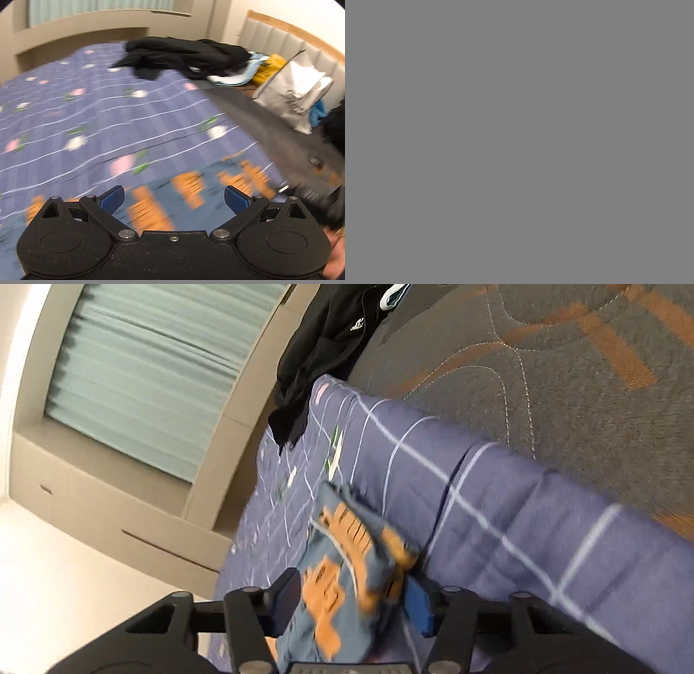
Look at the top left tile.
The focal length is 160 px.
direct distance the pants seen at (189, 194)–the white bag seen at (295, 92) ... 597 mm.
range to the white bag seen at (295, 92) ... 484 mm.
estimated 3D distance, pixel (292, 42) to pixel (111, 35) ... 1660 mm.
